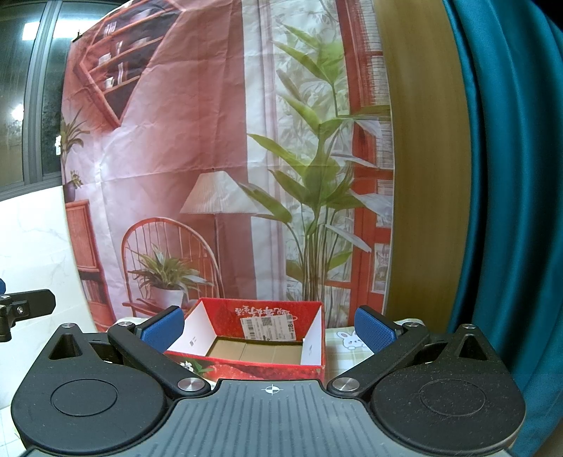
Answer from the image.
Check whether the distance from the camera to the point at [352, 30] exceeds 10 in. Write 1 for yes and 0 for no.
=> 1
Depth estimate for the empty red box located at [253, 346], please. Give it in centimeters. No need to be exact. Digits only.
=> 62
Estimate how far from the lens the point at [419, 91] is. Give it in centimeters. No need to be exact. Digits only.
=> 55
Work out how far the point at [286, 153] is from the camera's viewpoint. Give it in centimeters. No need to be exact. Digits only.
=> 65
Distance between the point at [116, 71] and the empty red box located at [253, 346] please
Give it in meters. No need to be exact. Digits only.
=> 1.00
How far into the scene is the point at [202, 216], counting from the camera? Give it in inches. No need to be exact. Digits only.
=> 29
